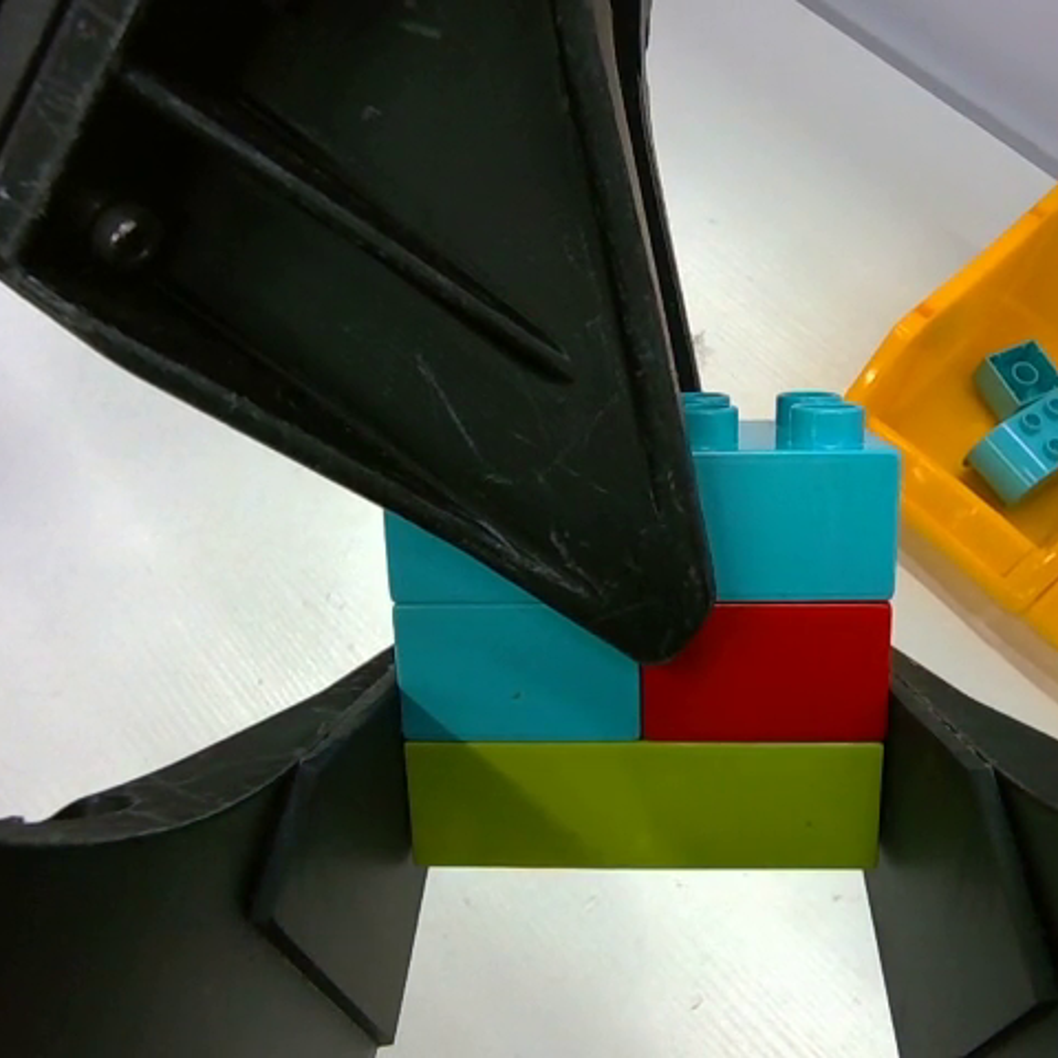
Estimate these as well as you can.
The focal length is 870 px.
Lengthwise, the lime green lego at (x=490, y=803) comes in at around 6.4 centimetres.
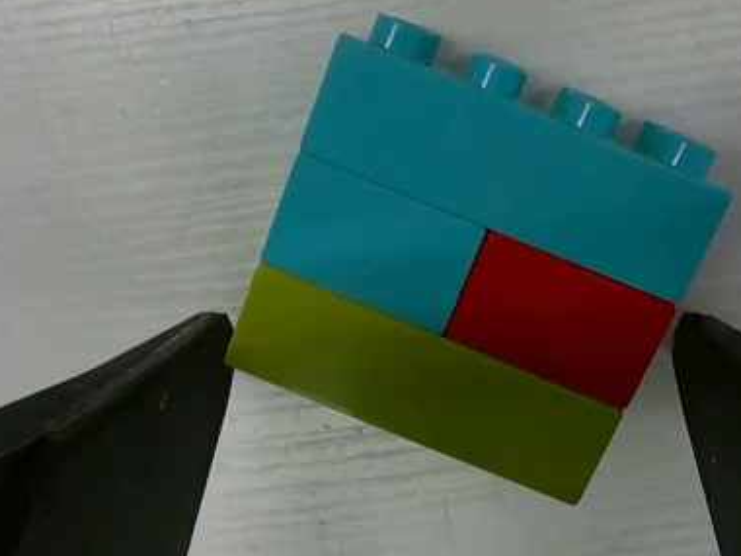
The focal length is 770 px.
Lengthwise, the teal lego at (x=350, y=237) comes in at around 3.2 centimetres.
